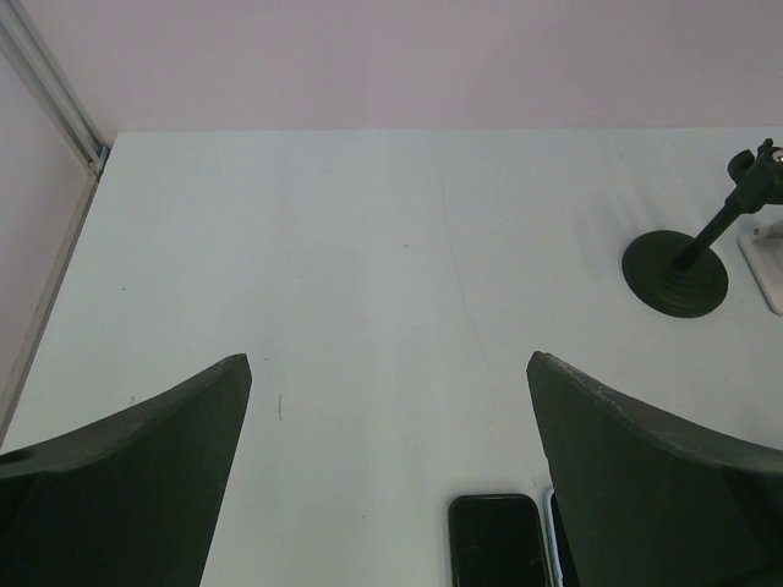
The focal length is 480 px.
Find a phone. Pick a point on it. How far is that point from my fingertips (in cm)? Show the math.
Where the fingertips would meet: at (389, 354), depth ≈ 14.9 cm
Phone: at (496, 538), depth ≈ 38.9 cm
Forward = object depth - fingertip depth = 38.9 - 14.9 = 24.0 cm
Right of the fingertips ≈ 8.4 cm
Down from the fingertips ≈ 18.0 cm
Total distance = √(forward² + right² + down²) = √(24.0² + 8.4² + 18.0²) = 31.2 cm
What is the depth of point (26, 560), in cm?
6.2
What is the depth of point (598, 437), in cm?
9.9
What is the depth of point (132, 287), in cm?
51.1
